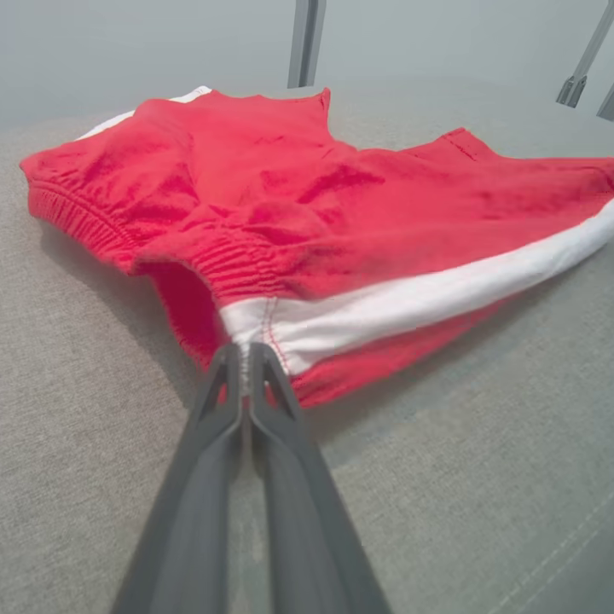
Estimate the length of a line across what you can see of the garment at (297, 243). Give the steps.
True size ≈ 24.0 cm
Edge pixels: (27, 178), (513, 295)
Size in pixels = √((513 - 27)² + (295 - 178)²) = 500 px
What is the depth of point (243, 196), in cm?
24.2
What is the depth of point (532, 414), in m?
0.18
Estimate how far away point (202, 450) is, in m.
0.07
